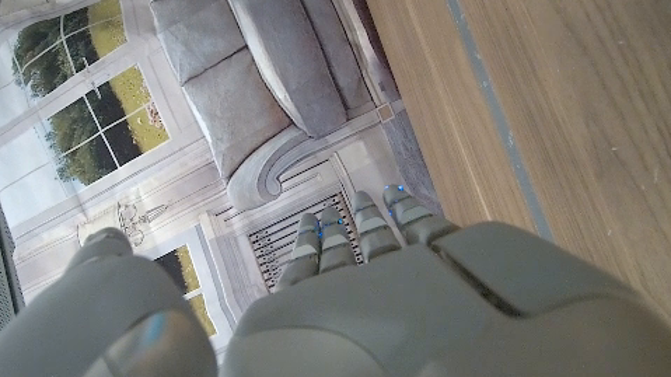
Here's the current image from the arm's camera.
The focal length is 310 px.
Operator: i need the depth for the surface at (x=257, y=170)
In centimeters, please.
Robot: 55.9 cm
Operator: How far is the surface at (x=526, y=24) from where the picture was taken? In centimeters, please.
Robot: 22.5 cm
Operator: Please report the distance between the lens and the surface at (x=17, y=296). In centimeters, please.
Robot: 96.7 cm
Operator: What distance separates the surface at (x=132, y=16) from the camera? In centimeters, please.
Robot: 56.9 cm
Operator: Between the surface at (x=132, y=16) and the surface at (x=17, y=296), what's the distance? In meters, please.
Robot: 1.091 m
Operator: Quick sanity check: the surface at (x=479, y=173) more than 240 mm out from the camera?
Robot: yes
